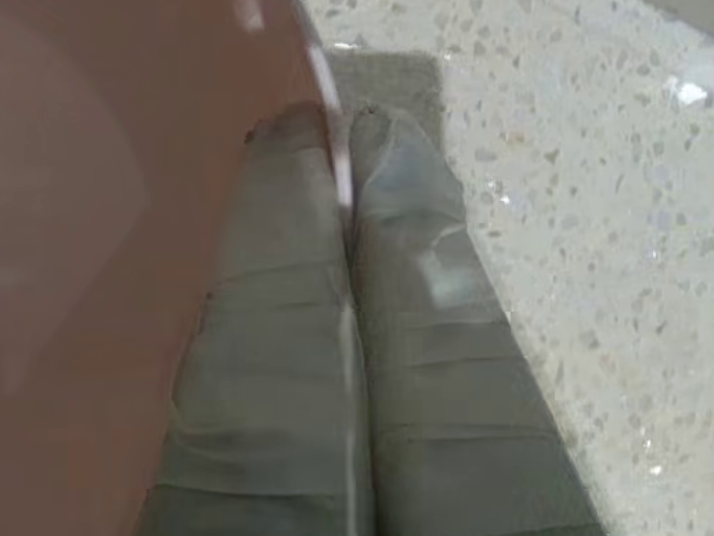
distance the speckled white counter at (675,272) and the surface at (410,14)
Report lengths in cm. Answer: 9.8
Next, the distance between the surface at (443,89) and the surface at (628,305). Report lengths in cm. Answer: 7.6
What distance separates the speckled white counter at (675,272) from the camera (cm)? Answer: 24.9
Compute the norm of the vector from the surface at (680,262) to the surface at (462,104). Report lengths in cm. Answer: 7.2
Need depth of the surface at (462,104) from the camera. Report lengths in cm. Answer: 23.4
Need depth of the surface at (680,262) from the camera. Report lengths in cm. Answer: 24.9
I'd like the distance from the camera to the surface at (713,269). Report lengths in cm. Answer: 25.1
